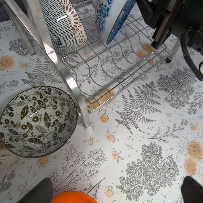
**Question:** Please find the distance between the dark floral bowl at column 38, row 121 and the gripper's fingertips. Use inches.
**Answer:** 9.1 in

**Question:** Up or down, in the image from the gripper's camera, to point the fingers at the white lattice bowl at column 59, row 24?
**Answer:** Up

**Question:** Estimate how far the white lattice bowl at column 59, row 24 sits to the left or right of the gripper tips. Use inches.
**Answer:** Left by 3.9 in

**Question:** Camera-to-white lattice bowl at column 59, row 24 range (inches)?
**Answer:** 9.1 in

